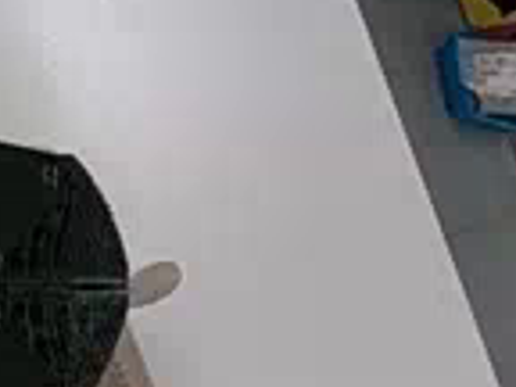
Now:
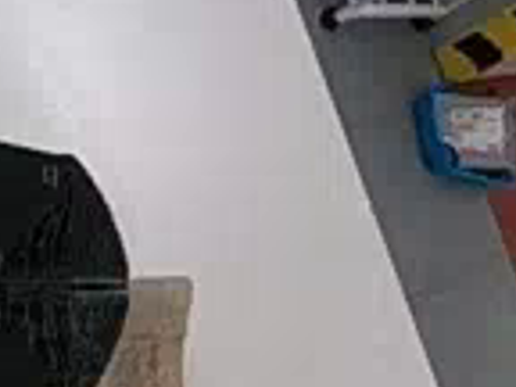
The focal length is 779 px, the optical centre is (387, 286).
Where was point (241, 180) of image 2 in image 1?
[282, 79]
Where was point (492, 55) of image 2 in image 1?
out of view
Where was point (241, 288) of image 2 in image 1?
[284, 181]
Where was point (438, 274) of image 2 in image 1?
[463, 220]
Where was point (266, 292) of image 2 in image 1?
[307, 186]
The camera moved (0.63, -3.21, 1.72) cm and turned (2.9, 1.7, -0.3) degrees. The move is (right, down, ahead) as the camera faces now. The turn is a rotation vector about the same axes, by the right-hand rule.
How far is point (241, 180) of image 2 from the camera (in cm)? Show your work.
In image 1: (282, 79)
Lens distortion: small
With the camera's turn undone = (282, 79) rotated by (-2.9, -1.7, 0.3) degrees = (261, 119)
Parallax in y = 119 - 180 = -61 px
Pixels from centre = 119 - 286 = -167 px
Depth = (focal length · move down - pixels from centre · move ahead) / parallax = (779 · (-3.21) - (-167) · 1.72) / (-61) = (-2500.59 - (-287.24)) / (-61) = -2213.35 / (-61) = 36.3 cm
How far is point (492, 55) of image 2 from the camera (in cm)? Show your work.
In image 1: out of view, so can't triangulate
Depth ≈ 203.0 cm
